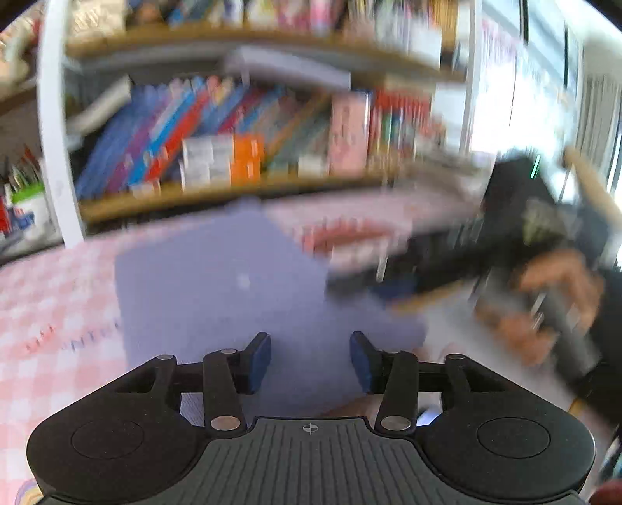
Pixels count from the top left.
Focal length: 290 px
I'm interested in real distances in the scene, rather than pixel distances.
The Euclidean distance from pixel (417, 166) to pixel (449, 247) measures fifty-four centimetres.
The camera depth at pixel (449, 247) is sixteen centimetres.
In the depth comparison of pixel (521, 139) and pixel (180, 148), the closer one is pixel (180, 148).
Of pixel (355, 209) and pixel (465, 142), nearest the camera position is pixel (355, 209).
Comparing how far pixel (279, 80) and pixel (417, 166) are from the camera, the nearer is pixel (279, 80).
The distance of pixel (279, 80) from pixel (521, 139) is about one hundred seventy-eight centimetres.
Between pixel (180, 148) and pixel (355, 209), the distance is thirty-four centimetres.
